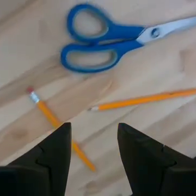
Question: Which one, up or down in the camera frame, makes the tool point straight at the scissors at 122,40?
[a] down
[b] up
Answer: [b]

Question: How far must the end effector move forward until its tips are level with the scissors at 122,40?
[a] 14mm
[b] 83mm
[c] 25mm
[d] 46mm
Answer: [b]

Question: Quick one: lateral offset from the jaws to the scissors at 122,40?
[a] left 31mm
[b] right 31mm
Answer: [b]

